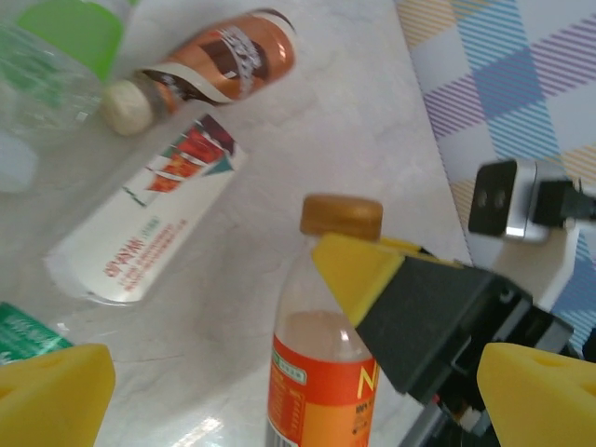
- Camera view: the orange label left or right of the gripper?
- Right
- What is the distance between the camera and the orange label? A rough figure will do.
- 17cm
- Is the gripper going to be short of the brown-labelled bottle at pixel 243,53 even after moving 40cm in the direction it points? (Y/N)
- N
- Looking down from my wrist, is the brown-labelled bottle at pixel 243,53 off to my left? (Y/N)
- Y
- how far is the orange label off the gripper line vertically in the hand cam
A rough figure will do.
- 8cm down
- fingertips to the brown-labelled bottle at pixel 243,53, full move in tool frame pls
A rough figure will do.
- 4cm left, 7cm up and 23cm forward
